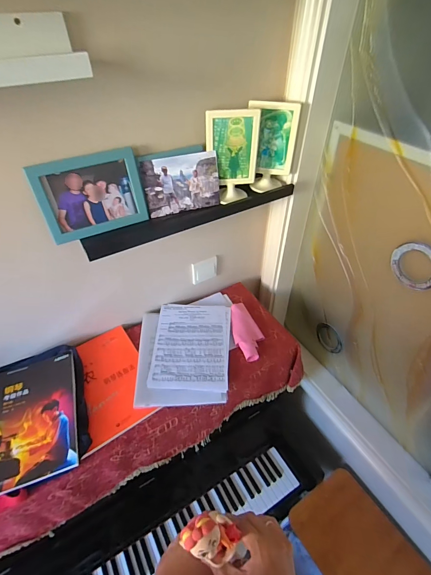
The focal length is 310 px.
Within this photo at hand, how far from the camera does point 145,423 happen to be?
0.747 m

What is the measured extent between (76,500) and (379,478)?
93.3 centimetres

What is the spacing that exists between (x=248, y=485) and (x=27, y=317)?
90.9 centimetres

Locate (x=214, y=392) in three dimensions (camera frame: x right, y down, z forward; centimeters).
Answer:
(-0.2, 26.7, 77.8)

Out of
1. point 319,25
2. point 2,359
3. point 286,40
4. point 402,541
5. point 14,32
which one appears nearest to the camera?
point 14,32

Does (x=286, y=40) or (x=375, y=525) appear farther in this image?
(x=375, y=525)

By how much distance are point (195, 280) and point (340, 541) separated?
0.934m

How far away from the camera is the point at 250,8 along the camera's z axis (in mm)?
651

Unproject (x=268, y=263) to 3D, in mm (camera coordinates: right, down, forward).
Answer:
(183, -84, 1067)

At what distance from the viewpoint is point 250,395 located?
3.101 ft

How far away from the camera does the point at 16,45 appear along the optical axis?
18.49 inches

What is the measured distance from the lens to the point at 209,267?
99.2 cm

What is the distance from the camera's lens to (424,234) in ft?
2.162

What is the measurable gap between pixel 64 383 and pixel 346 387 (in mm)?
918

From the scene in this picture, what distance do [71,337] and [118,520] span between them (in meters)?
0.702

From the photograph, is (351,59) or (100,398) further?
(100,398)

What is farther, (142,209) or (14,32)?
(142,209)

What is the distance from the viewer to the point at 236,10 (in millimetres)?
652

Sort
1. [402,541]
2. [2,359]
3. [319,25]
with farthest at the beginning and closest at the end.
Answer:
1. [402,541]
2. [2,359]
3. [319,25]

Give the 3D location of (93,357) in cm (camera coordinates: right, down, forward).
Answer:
(-34.8, 20.0, 87.6)

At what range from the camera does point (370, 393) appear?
3.320ft

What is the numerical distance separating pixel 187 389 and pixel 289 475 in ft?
2.003

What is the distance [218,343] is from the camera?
0.891m
